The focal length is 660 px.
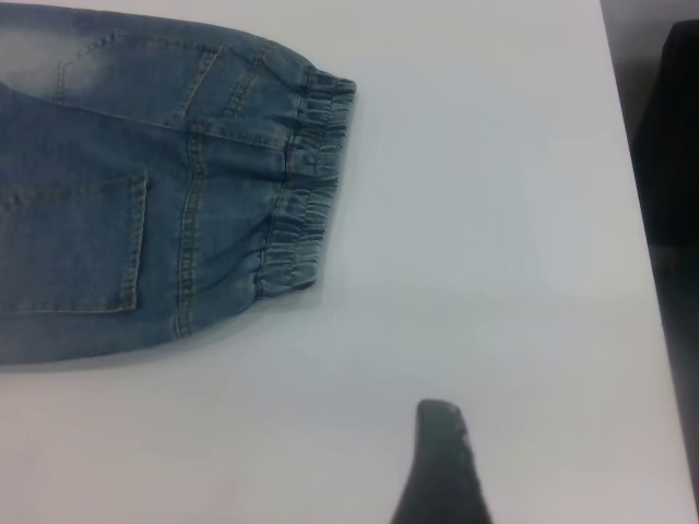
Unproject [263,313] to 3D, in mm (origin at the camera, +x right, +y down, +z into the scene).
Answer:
(-55, 32, 462)

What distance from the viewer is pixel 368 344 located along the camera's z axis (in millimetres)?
448

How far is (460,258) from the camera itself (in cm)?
48.4

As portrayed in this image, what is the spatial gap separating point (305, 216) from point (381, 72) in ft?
0.58

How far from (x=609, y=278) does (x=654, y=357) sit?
6.3 cm

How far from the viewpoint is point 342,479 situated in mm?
402

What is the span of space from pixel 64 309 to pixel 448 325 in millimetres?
262

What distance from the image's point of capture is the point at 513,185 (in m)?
0.52

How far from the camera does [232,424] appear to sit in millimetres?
421

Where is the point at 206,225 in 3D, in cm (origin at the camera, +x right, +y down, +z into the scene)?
(-10.1, -3.1, 49.0)

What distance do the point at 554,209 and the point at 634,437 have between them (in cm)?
17.7

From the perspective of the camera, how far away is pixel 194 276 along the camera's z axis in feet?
1.53

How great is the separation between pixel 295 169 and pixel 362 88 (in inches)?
4.50

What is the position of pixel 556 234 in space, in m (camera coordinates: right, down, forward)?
(0.158, -0.025, 0.494)

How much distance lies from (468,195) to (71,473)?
1.100 feet

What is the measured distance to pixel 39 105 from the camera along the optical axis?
1.850ft

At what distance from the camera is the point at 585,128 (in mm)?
552

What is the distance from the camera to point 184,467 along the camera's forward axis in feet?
1.34
